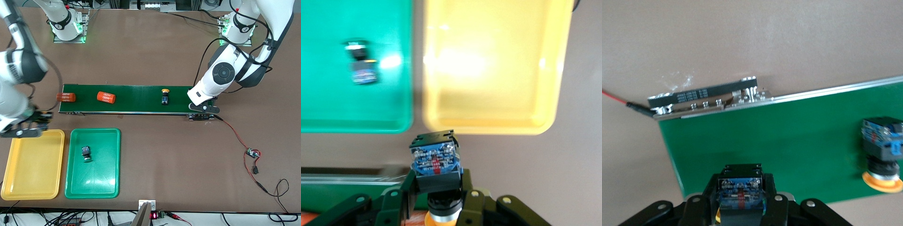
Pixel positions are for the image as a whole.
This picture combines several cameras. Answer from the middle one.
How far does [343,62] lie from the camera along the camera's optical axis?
1.109 ft

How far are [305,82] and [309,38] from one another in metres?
0.080

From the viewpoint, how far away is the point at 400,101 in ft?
1.186

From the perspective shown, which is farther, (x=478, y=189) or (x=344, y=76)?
(x=344, y=76)

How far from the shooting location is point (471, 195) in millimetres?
114

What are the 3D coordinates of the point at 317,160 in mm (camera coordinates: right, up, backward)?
(-277, -95, -369)

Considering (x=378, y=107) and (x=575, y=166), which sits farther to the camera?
(x=575, y=166)

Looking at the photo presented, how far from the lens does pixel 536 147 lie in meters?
0.416

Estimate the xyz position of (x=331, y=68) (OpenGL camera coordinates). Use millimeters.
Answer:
(-226, 86, -338)

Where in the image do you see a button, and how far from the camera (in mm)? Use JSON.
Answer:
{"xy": [435, 163], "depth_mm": 138}

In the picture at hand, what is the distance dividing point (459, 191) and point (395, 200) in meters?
0.054

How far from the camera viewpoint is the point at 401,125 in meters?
0.358

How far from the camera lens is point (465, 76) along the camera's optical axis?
0.367 m

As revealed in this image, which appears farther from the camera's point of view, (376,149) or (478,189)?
(376,149)

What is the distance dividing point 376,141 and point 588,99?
0.471 m

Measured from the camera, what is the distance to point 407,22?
0.329m

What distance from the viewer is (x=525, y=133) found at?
1.256ft

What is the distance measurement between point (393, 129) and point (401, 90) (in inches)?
3.04
